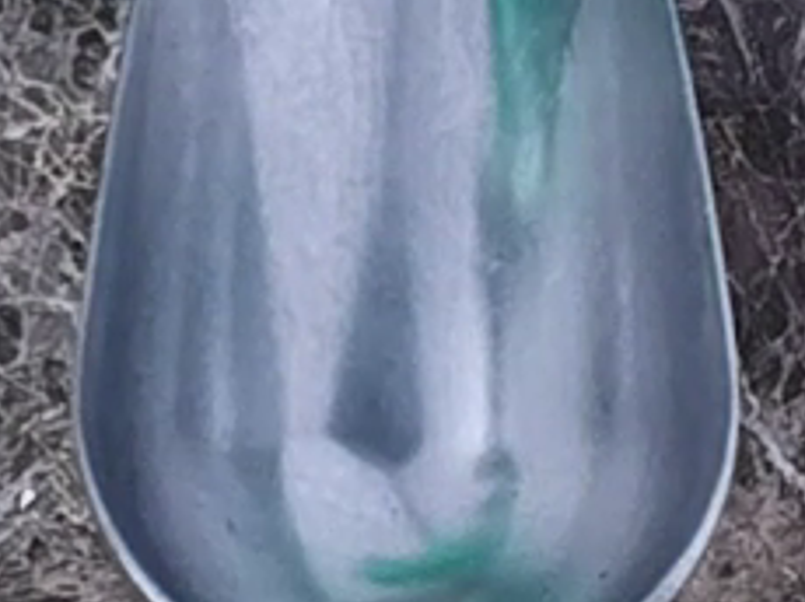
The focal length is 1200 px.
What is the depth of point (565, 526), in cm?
9.9
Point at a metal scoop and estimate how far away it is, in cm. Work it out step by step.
Location: (404, 295)
Edge pixels: (78, 411), (733, 411)
Size in pixels = 733 - 78 = 655 px
Real size ≈ 5.8 cm
Depth = focal length · real size / size in pixels = 1200 · 5.8 / 655 = 10.6 cm
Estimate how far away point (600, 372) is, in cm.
10.7
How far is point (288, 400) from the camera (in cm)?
10.2
